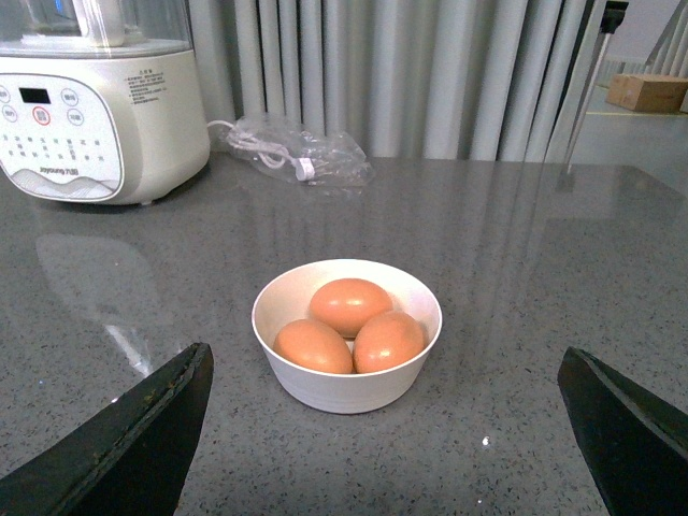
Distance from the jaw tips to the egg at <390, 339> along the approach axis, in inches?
About 4.7 in.
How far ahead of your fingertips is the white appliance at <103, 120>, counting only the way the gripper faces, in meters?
0.367 m from the fingertips.
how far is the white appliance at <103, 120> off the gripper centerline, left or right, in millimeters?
Looks like 253 mm left.
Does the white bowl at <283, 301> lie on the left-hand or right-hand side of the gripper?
Going by the photo, left.
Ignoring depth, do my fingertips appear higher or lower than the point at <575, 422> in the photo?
In the photo, the fingertips appear higher than the point at <575, 422>.
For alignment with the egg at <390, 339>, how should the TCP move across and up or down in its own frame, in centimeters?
Aligning the claw with the egg at <390, 339> in the gripper's frame takes 1.9 cm right and 9.5 cm down.
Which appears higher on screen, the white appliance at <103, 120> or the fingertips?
The white appliance at <103, 120> is higher in the camera image.
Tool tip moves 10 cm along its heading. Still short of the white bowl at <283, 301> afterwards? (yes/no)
yes
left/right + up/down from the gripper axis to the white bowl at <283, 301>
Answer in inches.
The gripper should go 2.0 in left and 4.0 in down.
